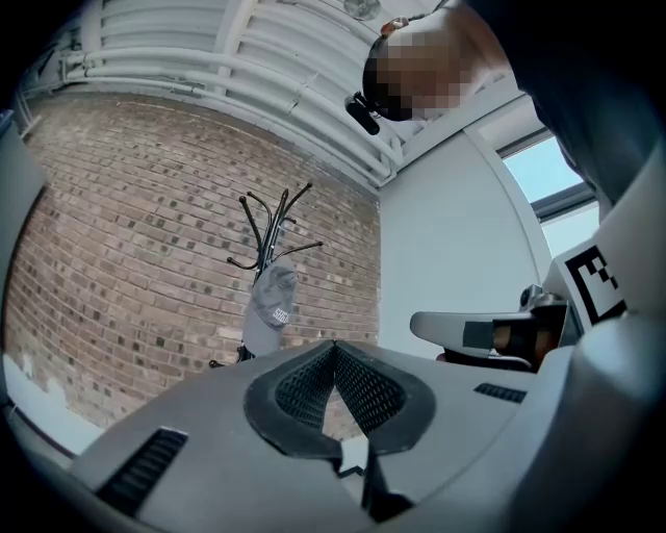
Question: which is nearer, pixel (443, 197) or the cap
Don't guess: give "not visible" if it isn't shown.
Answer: the cap

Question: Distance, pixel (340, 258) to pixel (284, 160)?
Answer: 85 centimetres

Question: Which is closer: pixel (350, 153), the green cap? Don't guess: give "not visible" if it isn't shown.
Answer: not visible

